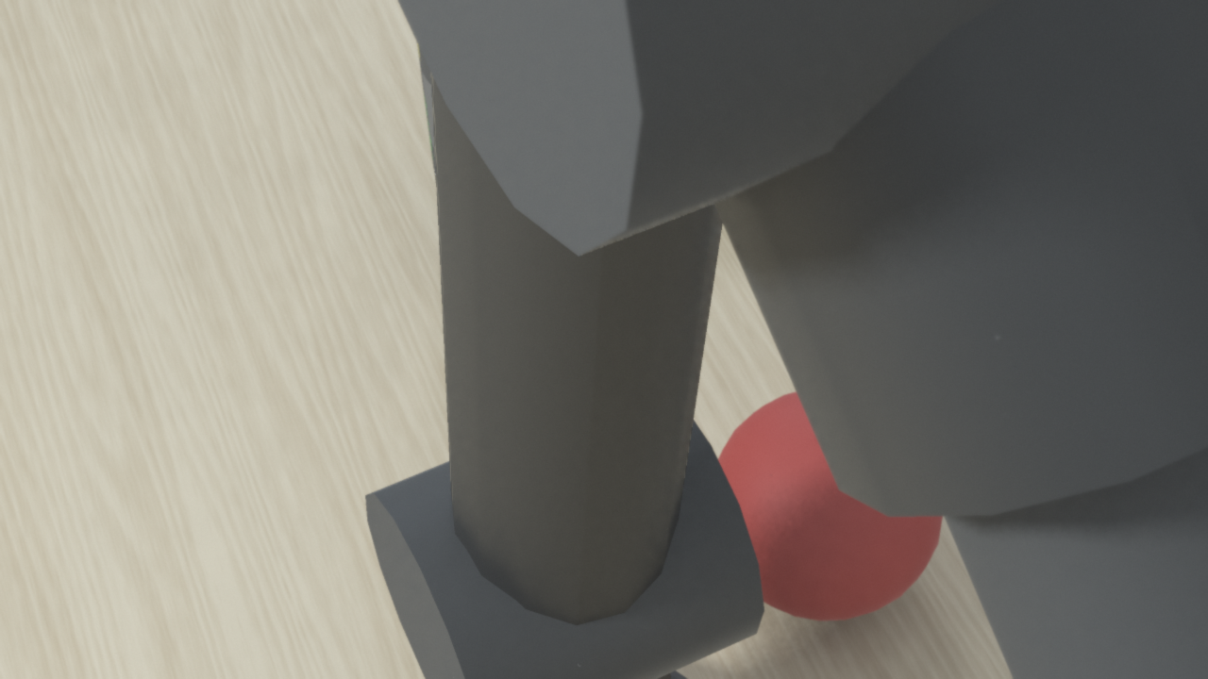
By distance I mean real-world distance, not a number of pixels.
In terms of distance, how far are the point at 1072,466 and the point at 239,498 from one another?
0.625 meters

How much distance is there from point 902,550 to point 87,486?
12.03 inches

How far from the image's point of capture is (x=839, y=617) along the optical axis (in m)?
0.720

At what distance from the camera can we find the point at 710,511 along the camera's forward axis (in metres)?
0.555

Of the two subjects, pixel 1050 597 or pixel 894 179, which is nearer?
pixel 894 179

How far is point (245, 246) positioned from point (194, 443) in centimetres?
10.1

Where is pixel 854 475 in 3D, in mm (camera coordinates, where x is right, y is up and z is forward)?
(25, -14, 212)

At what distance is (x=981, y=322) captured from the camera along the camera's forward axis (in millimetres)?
190

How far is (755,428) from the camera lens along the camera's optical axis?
719 mm

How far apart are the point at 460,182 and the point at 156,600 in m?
0.400

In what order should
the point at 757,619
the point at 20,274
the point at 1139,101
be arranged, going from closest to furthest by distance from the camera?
the point at 1139,101
the point at 757,619
the point at 20,274

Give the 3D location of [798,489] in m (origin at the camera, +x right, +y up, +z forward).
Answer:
(0.064, -0.049, 0.698)

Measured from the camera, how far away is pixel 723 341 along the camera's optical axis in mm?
831

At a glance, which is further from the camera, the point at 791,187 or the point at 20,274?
the point at 20,274

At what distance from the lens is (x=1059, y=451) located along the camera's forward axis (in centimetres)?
19.2

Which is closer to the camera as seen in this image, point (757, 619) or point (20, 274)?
point (757, 619)

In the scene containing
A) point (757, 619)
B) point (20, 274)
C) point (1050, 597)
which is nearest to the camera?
point (1050, 597)

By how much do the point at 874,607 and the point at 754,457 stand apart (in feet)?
0.217

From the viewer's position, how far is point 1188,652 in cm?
20.5

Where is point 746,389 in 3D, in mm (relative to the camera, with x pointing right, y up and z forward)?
(54, -19, 815)

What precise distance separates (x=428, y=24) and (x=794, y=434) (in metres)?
0.500

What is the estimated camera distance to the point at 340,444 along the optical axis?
0.804 meters

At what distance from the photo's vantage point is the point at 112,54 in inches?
37.40
